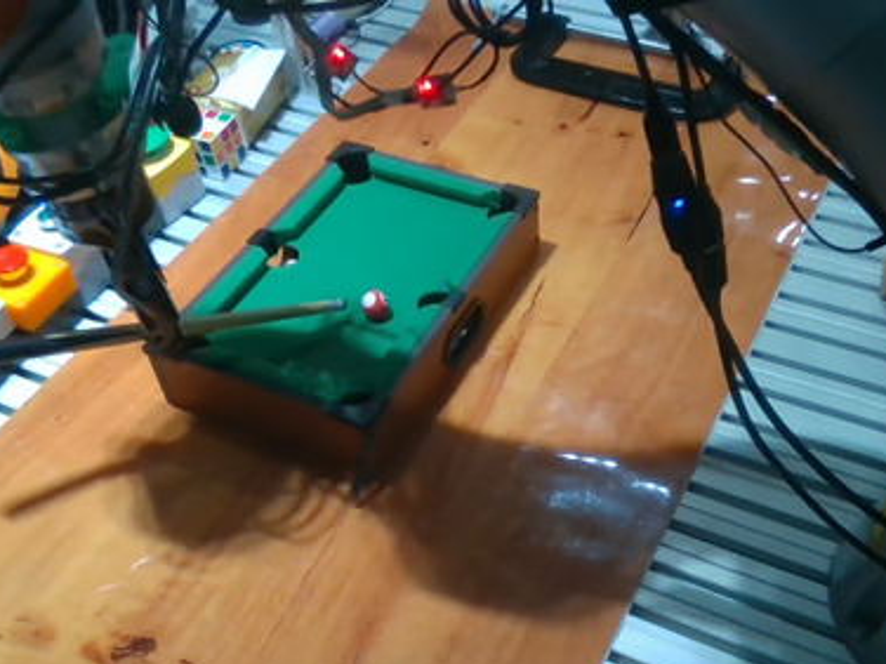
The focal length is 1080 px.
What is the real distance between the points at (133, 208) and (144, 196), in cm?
1.5
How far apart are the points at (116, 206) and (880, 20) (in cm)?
54.1
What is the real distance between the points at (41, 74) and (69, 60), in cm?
2.0
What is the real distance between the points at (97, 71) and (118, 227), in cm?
11.6
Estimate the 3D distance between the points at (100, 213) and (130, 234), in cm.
2.9
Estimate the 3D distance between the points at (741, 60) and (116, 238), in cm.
48.4
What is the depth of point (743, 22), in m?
0.496
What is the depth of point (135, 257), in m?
0.814
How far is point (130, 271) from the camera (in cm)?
81.2
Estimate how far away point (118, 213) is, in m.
0.786
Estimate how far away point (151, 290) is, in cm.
80.9
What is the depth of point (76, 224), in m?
0.784
